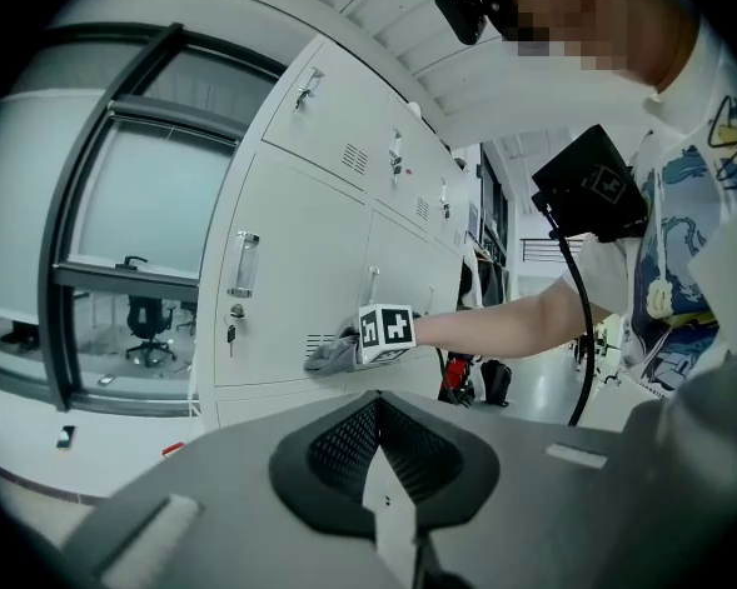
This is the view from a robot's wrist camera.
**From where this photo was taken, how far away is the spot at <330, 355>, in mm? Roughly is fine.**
377mm or so.

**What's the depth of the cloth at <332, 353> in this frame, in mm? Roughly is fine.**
Estimated at 377mm.

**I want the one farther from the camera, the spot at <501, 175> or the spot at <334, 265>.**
the spot at <501, 175>

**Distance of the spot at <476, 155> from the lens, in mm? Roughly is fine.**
Estimated at 1966mm.

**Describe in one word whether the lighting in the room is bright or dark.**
Bright

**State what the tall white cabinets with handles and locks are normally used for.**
They are normally used for storing belongings securely.

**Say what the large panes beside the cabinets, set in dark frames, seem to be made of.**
They seem to be made of glass.

